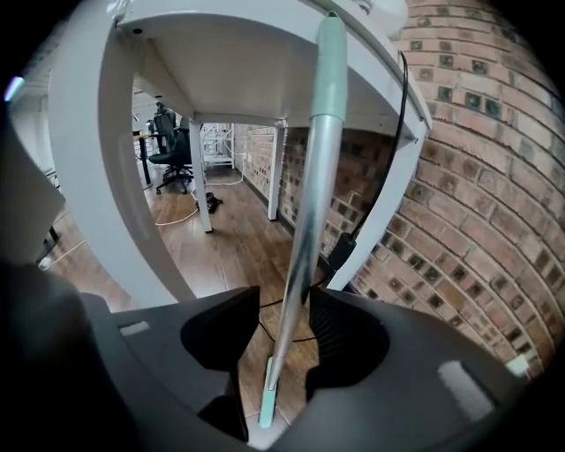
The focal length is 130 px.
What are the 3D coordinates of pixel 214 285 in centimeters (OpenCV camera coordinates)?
(-34.0, 30.0, 56.6)

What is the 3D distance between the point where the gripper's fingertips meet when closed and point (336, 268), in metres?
0.131

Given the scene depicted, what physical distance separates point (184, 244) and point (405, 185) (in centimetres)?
108.3

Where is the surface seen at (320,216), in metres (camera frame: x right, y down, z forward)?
(0.024, -0.005, 0.086)

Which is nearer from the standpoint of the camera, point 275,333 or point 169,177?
point 275,333

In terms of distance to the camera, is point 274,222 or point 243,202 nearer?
point 274,222

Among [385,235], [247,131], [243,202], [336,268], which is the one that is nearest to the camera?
[336,268]

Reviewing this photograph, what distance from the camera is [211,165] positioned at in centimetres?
237.8

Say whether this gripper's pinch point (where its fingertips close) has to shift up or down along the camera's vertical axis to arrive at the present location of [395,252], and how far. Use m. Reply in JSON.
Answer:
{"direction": "down", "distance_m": 0.043}

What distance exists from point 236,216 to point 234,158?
1894 mm

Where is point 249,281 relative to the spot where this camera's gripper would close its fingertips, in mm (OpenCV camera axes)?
(-172, 234, 514)

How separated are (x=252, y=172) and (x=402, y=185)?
1.498 m

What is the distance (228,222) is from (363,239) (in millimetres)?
934

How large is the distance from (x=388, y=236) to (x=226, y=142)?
3.598 m

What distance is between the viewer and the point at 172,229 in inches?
32.56

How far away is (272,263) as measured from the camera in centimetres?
73.2

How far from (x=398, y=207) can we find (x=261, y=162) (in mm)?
1197

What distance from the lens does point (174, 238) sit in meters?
0.754

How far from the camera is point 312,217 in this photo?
0.086 metres

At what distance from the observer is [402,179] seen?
25.7 cm

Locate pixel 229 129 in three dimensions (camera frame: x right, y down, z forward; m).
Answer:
(-1.114, -1.878, 2.195)

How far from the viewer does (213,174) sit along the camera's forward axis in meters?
2.025

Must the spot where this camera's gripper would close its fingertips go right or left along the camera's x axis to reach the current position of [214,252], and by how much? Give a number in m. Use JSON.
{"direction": "left", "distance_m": 0.418}

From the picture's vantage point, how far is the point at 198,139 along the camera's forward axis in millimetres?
562

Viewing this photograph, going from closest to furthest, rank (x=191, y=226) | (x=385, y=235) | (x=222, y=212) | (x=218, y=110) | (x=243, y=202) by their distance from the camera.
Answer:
(x=385, y=235), (x=218, y=110), (x=191, y=226), (x=222, y=212), (x=243, y=202)

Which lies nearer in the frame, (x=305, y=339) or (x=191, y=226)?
(x=305, y=339)

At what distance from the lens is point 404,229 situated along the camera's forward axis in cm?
33.6
